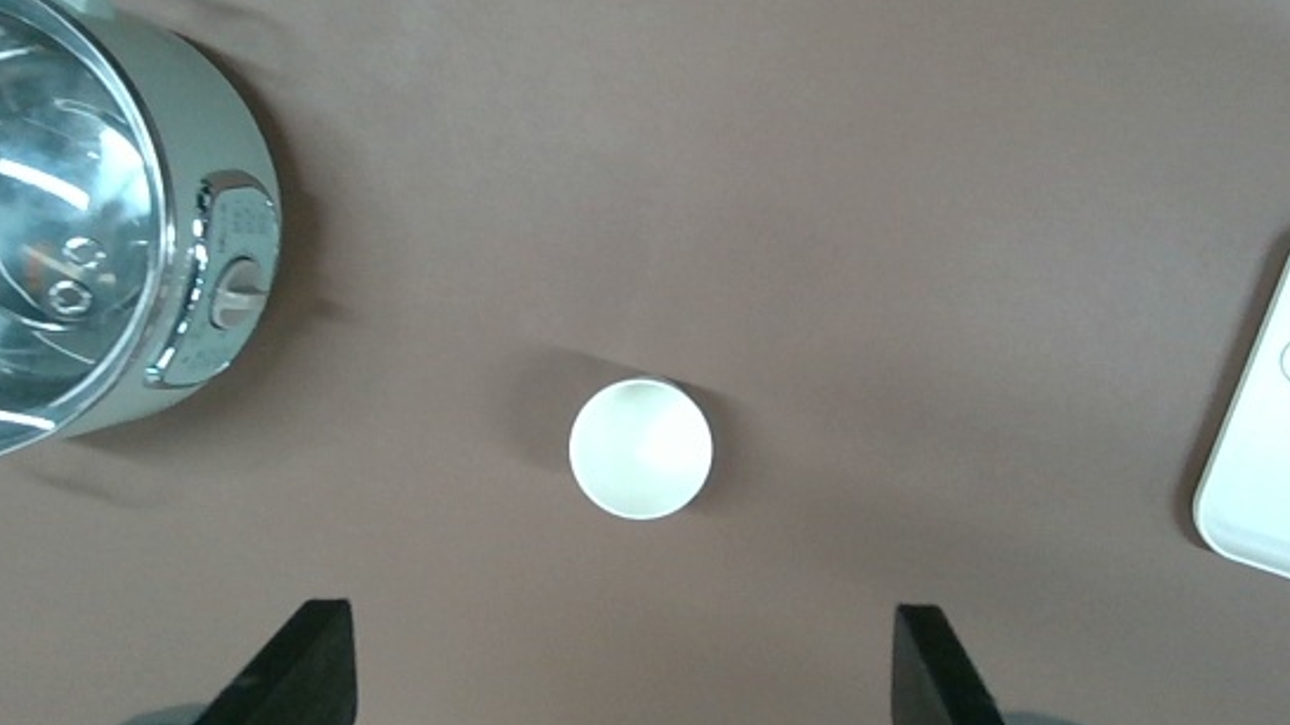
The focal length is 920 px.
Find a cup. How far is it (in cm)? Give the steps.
Pixel: (639, 440)
Edge pixels: (590, 399), (690, 499)
Size in the image = √((690 − 590)² + (499 − 399)²) = 141 px
Physical size ≈ 7.7 cm
Distance from the camera = focal length × physical size / size in the image = 920 × 7.7 / 141 = 50.2 cm
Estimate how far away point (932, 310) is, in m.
0.57
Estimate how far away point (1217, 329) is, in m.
0.57
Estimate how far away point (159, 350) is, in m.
0.46
